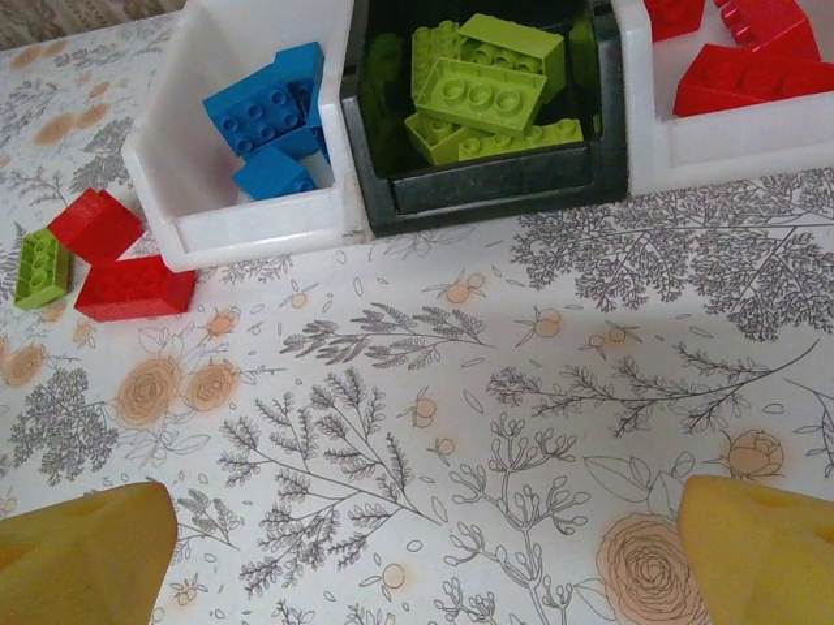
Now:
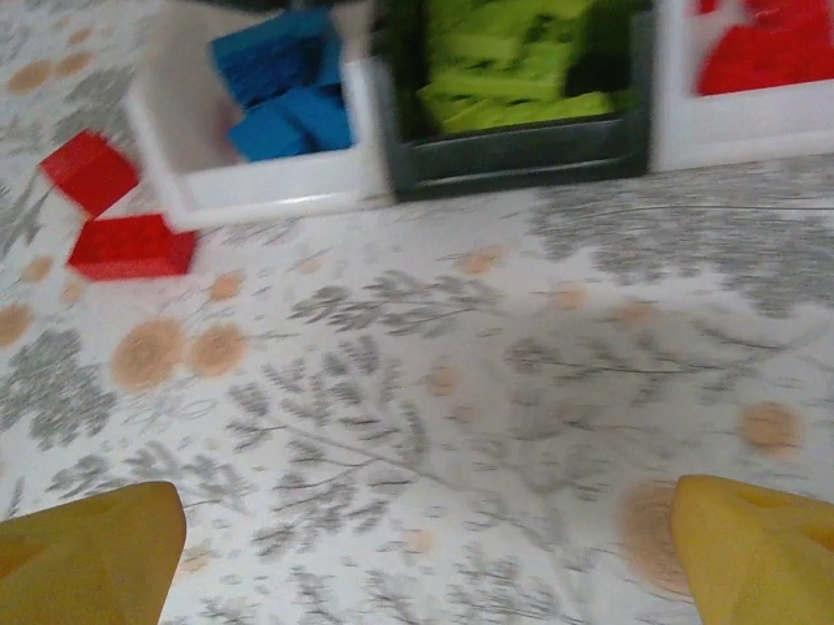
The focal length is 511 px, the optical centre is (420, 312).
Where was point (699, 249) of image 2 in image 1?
[681, 271]
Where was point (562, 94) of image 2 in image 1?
[536, 125]
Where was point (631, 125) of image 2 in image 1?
[601, 152]
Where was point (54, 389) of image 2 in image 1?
[63, 426]
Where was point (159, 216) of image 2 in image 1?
[159, 257]
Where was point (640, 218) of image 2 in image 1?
[622, 242]
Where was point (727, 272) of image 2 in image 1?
[711, 295]
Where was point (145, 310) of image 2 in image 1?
[147, 348]
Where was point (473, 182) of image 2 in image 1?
[451, 215]
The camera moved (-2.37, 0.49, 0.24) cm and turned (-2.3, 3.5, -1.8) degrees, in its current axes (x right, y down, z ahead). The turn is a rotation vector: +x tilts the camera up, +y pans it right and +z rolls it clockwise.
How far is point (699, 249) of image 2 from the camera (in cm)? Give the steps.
In image 1: (681, 271)
Lens distortion: small
Corrected for the turn = (681, 271) rotated by (2.3, -3.5, 1.8) degrees = (645, 259)
Disparity in x = 645 - 699 = -54 px
Pixels from centre = 645 - 420 = 225 px
Depth = (focal length * move right - pixels from centre * move ahead) / disparity = (511 * (-2.37) - 225 * 0.24) / (-54) = (-1211.07 - 54) / (-54) = -1265.07 / (-54) = 23.4 cm
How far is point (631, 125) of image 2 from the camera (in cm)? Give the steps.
In image 1: (601, 152)
Lens distortion: small
Corrected for the turn = (601, 152) rotated by (2.3, -3.5, 1.8) degrees = (574, 138)
Disparity in x = 574 - 631 = -57 px
Pixels from centre = 574 - 420 = 154 px
Depth = (focal length * move right - pixels from centre * move ahead) / disparity = (511 * (-2.37) - 154 * 0.24) / (-57) = (-1211.07 - 36.96) / (-57) = -1248.03 / (-57) = 21.9 cm
